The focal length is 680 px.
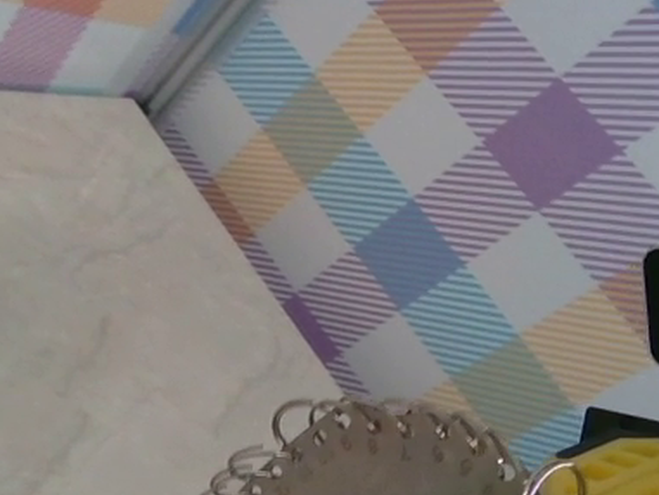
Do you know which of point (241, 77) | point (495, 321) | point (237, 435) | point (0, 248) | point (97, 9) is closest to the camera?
point (0, 248)

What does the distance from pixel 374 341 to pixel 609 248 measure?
255 millimetres

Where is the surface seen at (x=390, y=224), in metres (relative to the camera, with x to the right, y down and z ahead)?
(0.063, -0.024, 0.754)

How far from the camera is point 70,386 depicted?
1.475 ft

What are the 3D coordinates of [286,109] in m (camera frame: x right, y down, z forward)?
(-0.051, -0.155, 0.784)

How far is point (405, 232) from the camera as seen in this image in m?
0.748

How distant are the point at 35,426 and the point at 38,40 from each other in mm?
379

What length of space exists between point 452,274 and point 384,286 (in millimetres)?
75

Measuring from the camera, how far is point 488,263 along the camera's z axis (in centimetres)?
71.9

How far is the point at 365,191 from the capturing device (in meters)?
0.760

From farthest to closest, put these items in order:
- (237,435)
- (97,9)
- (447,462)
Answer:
(97,9)
(237,435)
(447,462)

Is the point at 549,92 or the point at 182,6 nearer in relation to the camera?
the point at 549,92

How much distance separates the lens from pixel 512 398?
72.5 cm

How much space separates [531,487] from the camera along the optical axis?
171 mm

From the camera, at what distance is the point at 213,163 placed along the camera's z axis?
83.0cm

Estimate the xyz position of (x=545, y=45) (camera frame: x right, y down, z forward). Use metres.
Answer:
(0.197, -0.185, 0.674)

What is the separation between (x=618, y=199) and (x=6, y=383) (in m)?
0.551

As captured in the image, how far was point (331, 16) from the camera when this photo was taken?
2.457ft

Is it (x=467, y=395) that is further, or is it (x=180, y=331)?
(x=467, y=395)

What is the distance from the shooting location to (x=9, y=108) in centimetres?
59.5

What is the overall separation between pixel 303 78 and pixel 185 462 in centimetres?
45.4

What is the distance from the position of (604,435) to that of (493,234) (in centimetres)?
50.3

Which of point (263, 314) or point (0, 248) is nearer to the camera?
point (0, 248)
